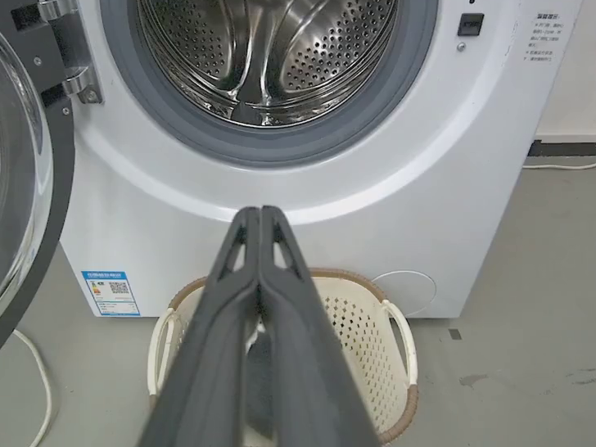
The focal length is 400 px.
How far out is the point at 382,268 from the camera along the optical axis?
59.5cm

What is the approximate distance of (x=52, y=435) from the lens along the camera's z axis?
1.799 feet

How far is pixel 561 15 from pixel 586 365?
535 millimetres

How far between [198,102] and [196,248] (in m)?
0.20

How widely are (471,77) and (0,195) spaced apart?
1.574 feet

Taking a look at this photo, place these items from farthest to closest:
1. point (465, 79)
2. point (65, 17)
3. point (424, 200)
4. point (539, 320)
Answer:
point (539, 320), point (424, 200), point (465, 79), point (65, 17)

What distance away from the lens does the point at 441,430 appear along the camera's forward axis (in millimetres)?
573

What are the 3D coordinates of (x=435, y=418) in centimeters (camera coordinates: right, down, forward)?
(19.1, 27.3, 58.7)

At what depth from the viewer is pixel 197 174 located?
504mm

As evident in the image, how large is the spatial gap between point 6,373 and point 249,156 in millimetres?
534

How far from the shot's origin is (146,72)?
418 mm

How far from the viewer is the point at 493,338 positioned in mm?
687

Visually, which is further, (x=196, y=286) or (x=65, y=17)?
(x=196, y=286)

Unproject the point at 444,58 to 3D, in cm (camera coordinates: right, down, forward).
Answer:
(15.3, -17.4, 41.9)

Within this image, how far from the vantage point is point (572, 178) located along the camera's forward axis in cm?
103.8

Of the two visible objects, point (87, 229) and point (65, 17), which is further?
point (87, 229)

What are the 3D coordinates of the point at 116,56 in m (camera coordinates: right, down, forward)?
(-0.196, -0.180, 0.403)

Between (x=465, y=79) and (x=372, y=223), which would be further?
(x=372, y=223)

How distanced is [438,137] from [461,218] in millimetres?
121

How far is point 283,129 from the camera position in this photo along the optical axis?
498 millimetres

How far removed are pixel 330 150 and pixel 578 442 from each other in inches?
20.33

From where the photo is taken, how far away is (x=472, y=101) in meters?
0.44

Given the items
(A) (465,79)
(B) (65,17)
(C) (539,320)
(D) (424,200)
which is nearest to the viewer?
(B) (65,17)
